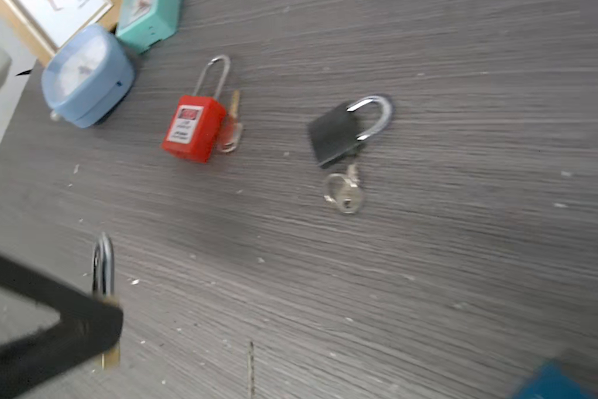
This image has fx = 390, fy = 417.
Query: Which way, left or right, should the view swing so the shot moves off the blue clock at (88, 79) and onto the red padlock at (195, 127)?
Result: right
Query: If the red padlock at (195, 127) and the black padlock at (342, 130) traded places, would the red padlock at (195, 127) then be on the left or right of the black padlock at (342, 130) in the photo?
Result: right
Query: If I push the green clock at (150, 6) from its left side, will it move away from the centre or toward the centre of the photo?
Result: toward the centre
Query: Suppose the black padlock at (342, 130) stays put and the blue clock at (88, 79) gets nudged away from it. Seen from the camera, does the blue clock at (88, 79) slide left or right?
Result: left
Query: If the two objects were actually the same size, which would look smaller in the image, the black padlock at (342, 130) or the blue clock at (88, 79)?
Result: the blue clock
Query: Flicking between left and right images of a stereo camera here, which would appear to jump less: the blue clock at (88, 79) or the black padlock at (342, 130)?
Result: the blue clock
